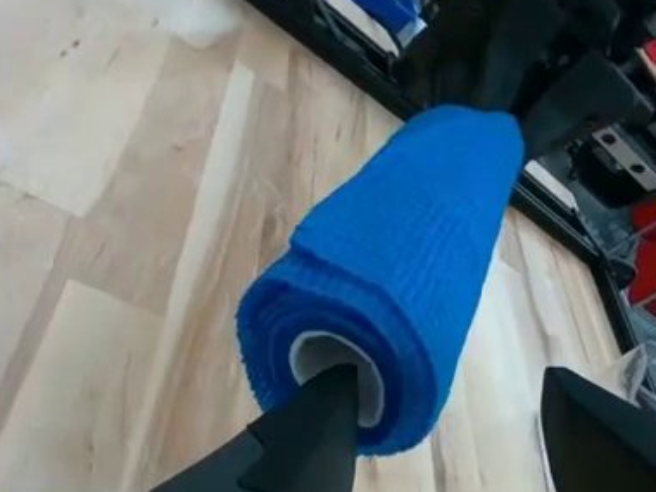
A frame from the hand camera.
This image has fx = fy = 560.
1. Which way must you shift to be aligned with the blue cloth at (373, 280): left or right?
Left, I think.
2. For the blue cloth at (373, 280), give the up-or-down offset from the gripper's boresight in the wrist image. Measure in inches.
Just 0.9 inches up.
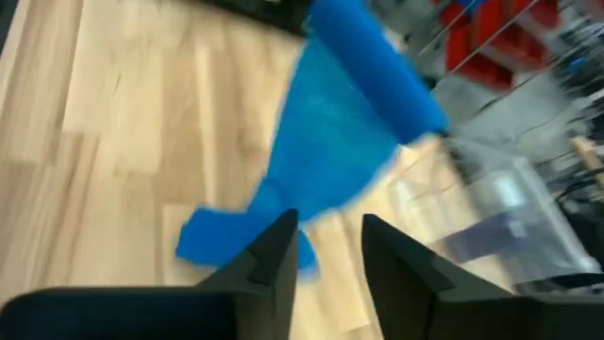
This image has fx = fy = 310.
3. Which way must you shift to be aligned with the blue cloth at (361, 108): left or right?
Right, I think.
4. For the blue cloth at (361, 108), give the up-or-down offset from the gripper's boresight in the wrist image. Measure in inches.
Just 1.3 inches up.
